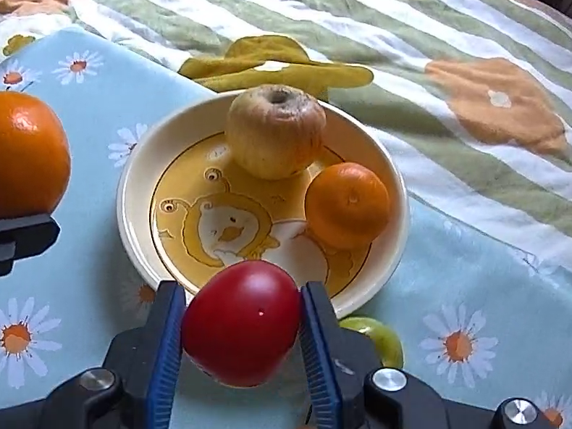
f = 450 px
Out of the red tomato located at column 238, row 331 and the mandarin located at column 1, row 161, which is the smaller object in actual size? red tomato
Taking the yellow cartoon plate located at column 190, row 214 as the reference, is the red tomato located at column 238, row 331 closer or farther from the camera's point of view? closer
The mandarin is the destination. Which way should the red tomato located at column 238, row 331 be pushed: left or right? left
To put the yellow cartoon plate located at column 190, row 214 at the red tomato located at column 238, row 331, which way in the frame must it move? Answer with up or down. down
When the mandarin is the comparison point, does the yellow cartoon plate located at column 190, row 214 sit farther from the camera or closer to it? farther
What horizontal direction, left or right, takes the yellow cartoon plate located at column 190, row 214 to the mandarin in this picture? left
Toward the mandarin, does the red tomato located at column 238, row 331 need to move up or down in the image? up
